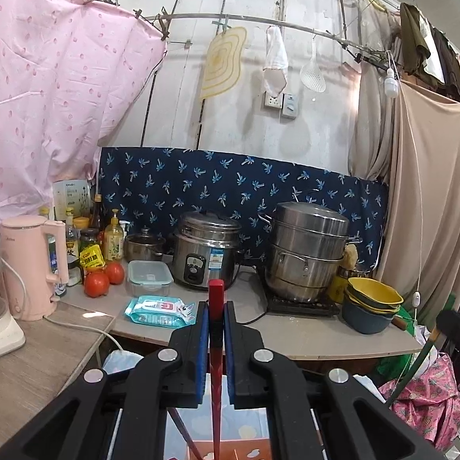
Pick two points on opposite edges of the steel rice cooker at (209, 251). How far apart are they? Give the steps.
True size ≈ 22.7 cm
Endpoints: (174, 247), (236, 255)
Apparent size = √((236 - 174)² + (255 - 247)²) = 63 px
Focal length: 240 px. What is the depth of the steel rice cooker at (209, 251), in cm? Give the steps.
Depth = focal length · true size / apparent size = 240 · 22.7 / 63 = 86.5 cm
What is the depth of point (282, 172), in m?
1.030
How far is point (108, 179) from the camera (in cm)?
107.8
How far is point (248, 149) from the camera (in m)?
1.121
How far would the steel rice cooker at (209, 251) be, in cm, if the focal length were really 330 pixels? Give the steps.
Depth = focal length · true size / apparent size = 330 · 22.7 / 63 = 118.9 cm
